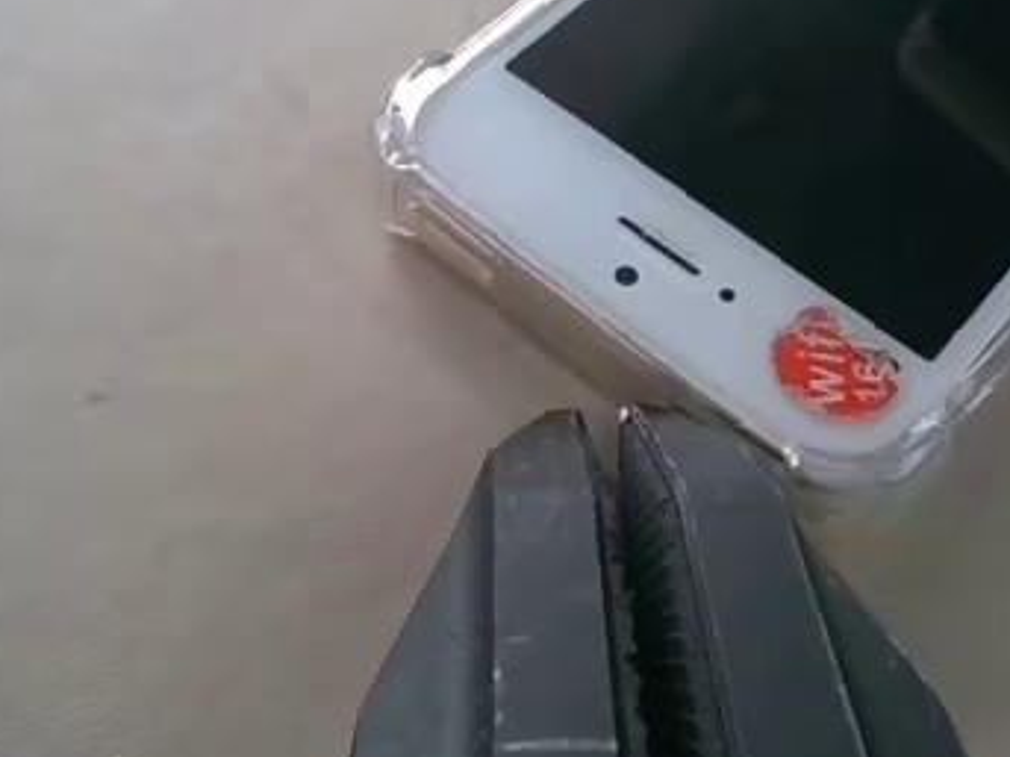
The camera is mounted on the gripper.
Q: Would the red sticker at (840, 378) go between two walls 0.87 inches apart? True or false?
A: true
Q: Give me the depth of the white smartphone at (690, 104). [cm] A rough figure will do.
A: 11 centimeters
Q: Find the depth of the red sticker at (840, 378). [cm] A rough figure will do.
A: 10 centimeters
